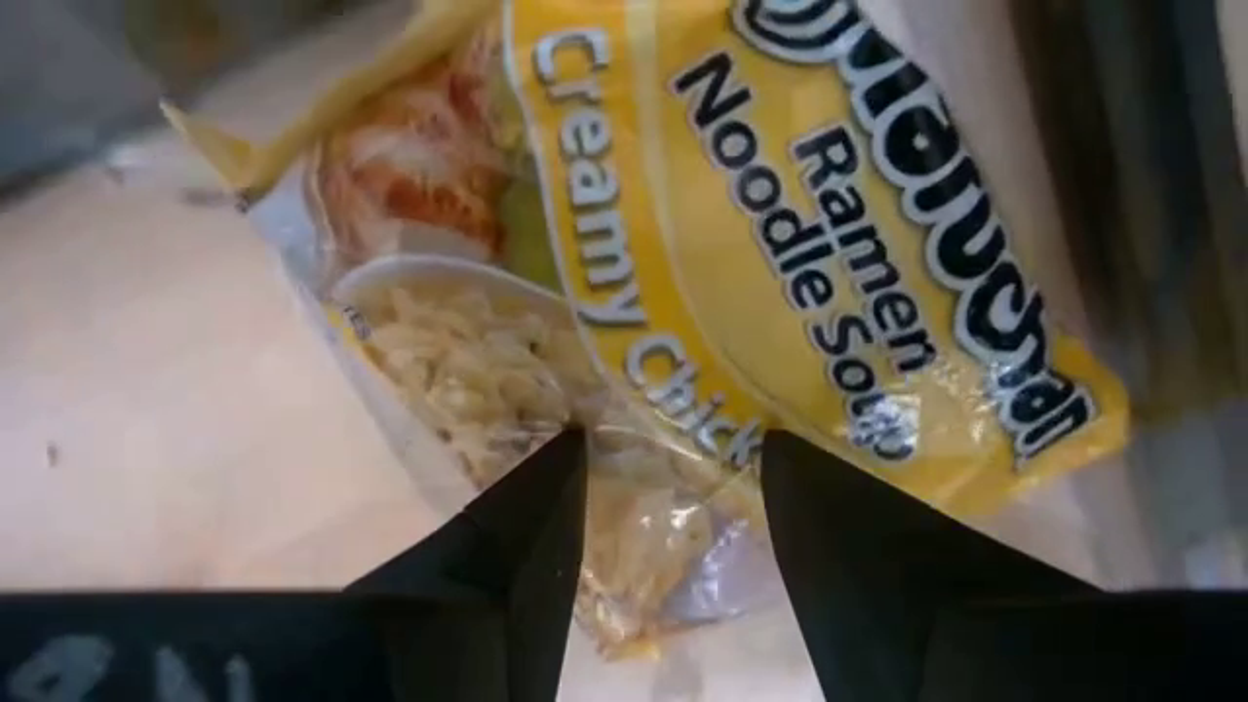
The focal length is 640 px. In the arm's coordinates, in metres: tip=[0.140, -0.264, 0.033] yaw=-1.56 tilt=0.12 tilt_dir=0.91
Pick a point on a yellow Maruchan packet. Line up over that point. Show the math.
Yellow Maruchan packet: at (644, 227)
Going straight down, the gripper lands at: (682, 456)
Gap right in the picture ≈ -0.007 m
Gap up in the picture ≈ 0.040 m
Picture right, in the arm's axes = (cos(yaw), sin(yaw)) = (cos(-1.56), sin(-1.56)) = (0.011, -1.000)
Picture up, in the arm's axes = (-sin(yaw), cos(yaw)) = (1.000, 0.011)
Move = gap right · picture right + gap up · picture up = -0.007 · (0.011, -1.000) + 0.040 · (1.000, 0.011) = (0.040, 0.007) m
New position = tip + move = (0.140, -0.264) + (0.040, 0.007) = (0.180, -0.257) m
Length of the move = √(0.040² + 0.007²) = 0.041 m
Lined up to begin with (within 0.02 m)? 0.041 ≥ 0.02, so no
